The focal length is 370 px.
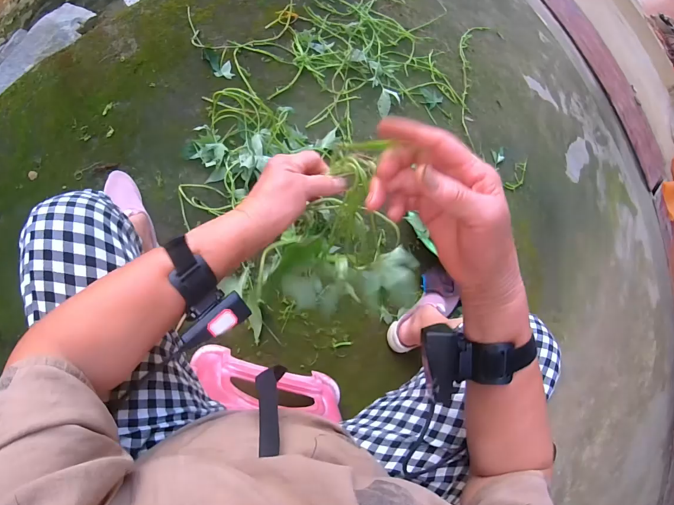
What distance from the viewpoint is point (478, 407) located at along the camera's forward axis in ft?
1.00

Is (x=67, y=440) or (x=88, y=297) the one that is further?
(x=88, y=297)

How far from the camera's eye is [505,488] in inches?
9.72

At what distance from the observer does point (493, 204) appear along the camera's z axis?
0.803ft

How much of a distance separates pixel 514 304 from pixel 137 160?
85.8 cm

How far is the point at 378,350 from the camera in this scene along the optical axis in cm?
85.8

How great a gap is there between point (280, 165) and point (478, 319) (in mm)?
240

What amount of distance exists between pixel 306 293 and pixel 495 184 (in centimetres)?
29.9

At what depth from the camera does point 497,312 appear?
0.28 m

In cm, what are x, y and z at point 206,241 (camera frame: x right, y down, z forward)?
(-11.4, -1.1, 30.8)

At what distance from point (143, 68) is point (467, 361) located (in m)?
1.01

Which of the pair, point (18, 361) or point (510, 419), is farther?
point (510, 419)

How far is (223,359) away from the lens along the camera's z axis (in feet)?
2.29

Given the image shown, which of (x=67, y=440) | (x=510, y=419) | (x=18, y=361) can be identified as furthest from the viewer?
(x=510, y=419)

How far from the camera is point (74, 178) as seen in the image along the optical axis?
74.0 centimetres

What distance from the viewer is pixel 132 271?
26.8 centimetres

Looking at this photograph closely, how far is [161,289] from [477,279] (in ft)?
0.85

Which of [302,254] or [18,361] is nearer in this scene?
[18,361]

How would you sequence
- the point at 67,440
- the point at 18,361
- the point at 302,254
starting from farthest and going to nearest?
the point at 302,254
the point at 18,361
the point at 67,440

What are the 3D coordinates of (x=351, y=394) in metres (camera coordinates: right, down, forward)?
(0.042, 0.342, 0.841)

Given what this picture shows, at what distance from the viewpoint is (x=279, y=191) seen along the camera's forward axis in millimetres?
342

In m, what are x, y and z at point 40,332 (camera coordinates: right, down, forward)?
(-0.232, 0.059, 0.213)

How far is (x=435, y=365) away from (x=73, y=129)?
993mm
